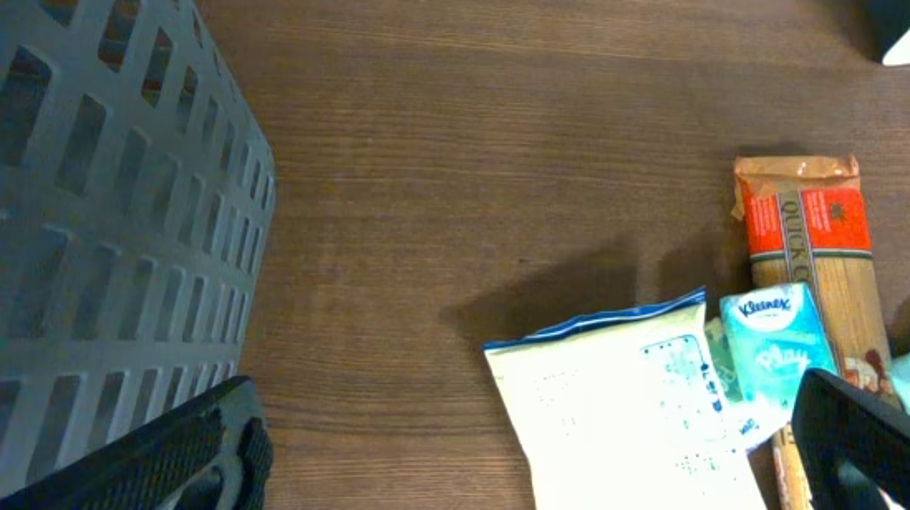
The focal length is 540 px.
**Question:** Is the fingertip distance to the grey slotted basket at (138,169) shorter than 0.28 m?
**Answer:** Yep.

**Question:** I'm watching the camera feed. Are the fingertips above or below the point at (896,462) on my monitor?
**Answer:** Above.

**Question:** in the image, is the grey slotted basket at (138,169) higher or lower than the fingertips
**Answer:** Higher.

